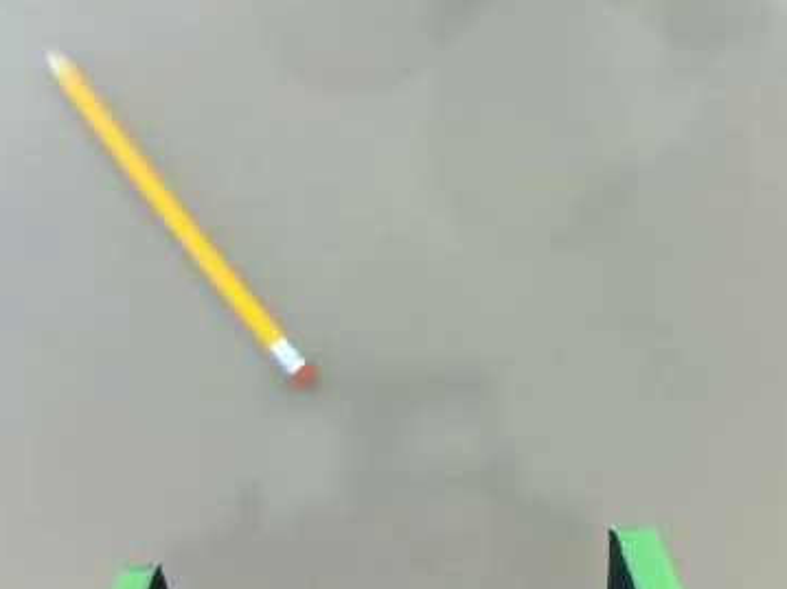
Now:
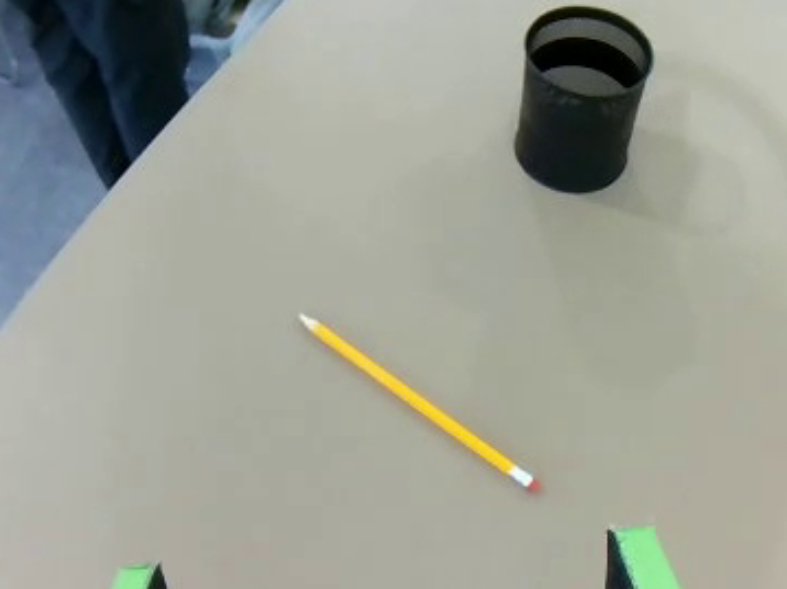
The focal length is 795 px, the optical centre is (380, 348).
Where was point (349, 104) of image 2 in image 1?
out of view
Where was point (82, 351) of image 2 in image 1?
out of view
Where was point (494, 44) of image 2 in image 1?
out of view
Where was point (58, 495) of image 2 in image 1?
out of view
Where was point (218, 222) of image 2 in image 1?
out of view
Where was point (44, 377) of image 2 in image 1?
out of view
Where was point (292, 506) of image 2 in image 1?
out of view
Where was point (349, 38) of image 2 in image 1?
out of view
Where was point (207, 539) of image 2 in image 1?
out of view
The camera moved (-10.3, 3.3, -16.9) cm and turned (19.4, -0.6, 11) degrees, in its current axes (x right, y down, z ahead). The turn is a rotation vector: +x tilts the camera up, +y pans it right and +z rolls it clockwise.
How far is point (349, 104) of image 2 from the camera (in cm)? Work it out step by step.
In image 1: out of view, so can't triangulate
Depth by eye ≈ 58.7 cm
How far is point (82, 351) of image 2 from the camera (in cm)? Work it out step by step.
In image 1: out of view, so can't triangulate
Depth by eye ≈ 51.5 cm
